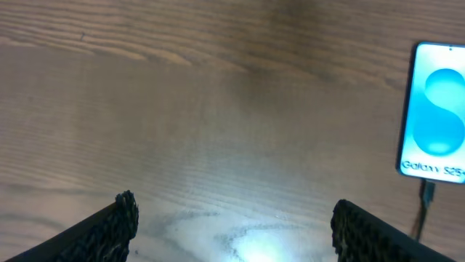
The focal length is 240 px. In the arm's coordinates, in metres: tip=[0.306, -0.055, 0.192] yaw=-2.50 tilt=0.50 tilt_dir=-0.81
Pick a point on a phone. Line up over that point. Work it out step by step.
Phone: pixel (431, 145)
Where the gripper would land: (243, 165)
Gap right in the image: about 0.218 m
Gap up in the image: about 0.027 m
Image right, in the arm's axes = (cos(yaw), sin(yaw)) = (cos(-2.50), sin(-2.50)) = (-0.801, -0.598)
Image up, in the arm's axes = (-sin(yaw), cos(yaw)) = (0.598, -0.801)
Move = gap right * image right + gap up * image up = 0.218 * (-0.801, -0.598) + 0.027 * (0.598, -0.801) = (-0.158, -0.152) m
Target = tip + move = (0.306, -0.055) + (-0.158, -0.152) = (0.148, -0.207) m
Length of the move = sqrt((-0.158)^2 + (-0.152)^2) = 0.219 m
Lined up before moving (within 0.02 m)? 0.219 >= 0.02, so no
